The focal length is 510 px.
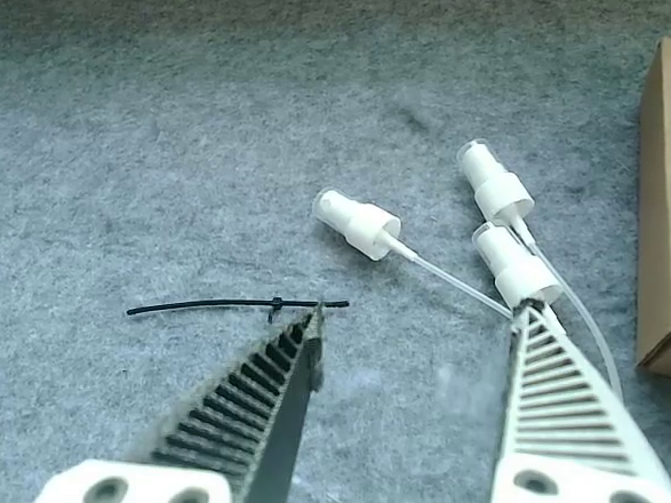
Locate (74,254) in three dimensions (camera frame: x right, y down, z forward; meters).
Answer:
(-0.141, 0.002, 0.280)

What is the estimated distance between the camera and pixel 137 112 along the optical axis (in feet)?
1.091

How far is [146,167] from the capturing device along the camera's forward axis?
30.6cm

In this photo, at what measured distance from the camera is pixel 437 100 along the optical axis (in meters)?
0.297

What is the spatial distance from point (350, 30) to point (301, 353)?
28.2 cm

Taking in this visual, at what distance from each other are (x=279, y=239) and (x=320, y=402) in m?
0.087

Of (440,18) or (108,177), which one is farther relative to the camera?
(440,18)

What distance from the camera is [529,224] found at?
24.5cm

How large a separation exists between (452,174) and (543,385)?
0.186 meters

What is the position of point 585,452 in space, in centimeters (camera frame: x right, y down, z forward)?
(3.9, 3.1, 8.1)

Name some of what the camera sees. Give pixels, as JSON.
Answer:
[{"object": "black tie", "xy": [236, 303]}]

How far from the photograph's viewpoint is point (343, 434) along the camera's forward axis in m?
0.210

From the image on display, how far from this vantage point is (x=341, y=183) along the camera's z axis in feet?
0.909

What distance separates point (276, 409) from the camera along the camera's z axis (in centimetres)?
10.1

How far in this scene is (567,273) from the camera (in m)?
0.230

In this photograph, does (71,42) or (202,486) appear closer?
(202,486)

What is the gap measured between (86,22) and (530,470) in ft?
1.443
